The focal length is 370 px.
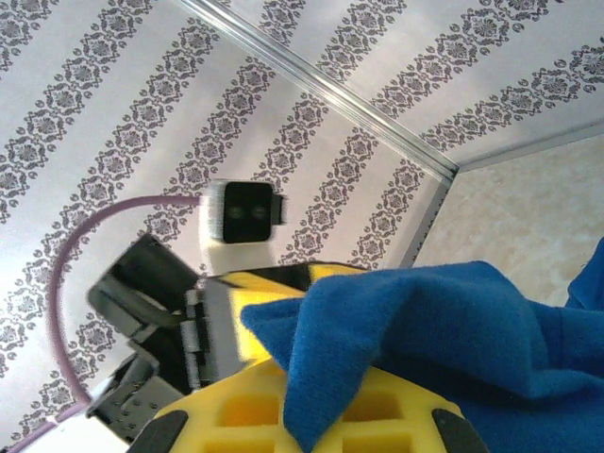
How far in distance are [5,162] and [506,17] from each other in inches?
32.60

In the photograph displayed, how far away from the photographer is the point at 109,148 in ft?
2.31

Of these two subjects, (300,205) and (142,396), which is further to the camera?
(300,205)

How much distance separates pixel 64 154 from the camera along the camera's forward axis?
683 mm

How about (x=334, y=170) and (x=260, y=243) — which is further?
(x=334, y=170)

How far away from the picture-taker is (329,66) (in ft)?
2.44

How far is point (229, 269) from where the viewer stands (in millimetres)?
249

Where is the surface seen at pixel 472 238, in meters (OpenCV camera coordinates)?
(0.290, 0.013, 0.630)

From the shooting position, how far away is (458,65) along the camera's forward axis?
1.893 ft

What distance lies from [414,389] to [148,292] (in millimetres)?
250

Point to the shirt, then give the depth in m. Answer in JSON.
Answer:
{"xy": [425, 321], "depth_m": 0.090}

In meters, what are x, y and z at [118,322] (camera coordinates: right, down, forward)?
(-0.145, 0.072, 0.291)

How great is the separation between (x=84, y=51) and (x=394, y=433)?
850 millimetres

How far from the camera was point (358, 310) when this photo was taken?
77 millimetres

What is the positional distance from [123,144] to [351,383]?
0.76 m

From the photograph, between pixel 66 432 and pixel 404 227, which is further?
pixel 404 227

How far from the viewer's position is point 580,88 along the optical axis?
0.50 metres

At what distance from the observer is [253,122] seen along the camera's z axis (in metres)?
0.77
